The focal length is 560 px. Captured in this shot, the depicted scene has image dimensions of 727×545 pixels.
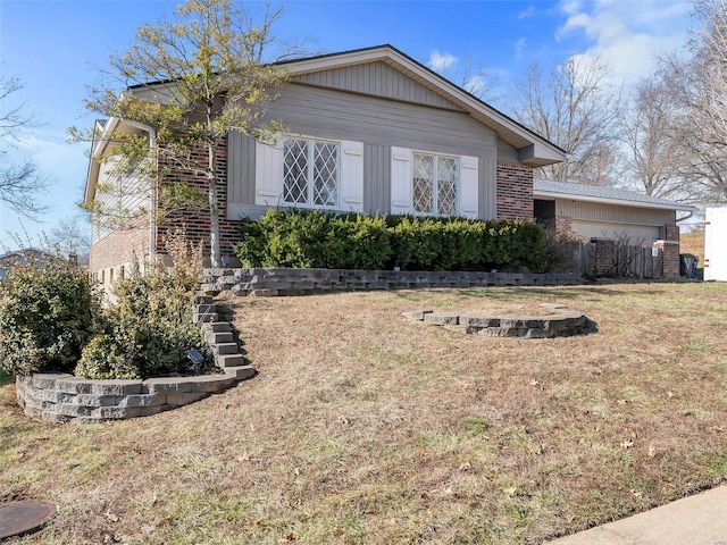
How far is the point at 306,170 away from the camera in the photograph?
35.0 feet

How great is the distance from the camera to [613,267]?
12.4 meters

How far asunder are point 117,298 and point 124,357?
155cm

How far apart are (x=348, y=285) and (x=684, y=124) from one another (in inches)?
437

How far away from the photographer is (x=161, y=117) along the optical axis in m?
8.69

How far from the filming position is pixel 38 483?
401 cm

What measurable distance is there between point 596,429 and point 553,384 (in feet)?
2.57

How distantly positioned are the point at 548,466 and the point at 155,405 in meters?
3.40

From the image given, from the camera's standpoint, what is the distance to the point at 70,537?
3217 millimetres

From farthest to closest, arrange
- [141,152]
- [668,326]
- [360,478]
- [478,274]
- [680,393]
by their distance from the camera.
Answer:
[478,274] > [141,152] > [668,326] > [680,393] > [360,478]

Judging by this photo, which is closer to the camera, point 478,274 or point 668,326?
point 668,326

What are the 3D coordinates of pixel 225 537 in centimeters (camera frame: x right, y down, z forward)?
(-75, 144, 305)

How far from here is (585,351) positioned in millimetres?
5695

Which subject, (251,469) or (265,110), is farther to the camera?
(265,110)

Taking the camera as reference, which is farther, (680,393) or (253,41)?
(253,41)

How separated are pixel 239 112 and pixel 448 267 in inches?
182

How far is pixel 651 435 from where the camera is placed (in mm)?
4059

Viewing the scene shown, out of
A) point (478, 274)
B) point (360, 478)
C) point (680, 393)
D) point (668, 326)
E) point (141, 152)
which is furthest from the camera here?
point (478, 274)

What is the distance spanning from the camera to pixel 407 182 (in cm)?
1156

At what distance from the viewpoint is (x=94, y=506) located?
139 inches

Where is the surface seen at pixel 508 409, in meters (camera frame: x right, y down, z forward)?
(1.13, 1.07, 4.39)

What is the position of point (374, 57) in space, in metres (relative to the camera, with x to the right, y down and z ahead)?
(0.21, -4.21, 11.02)

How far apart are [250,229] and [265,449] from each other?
5978mm
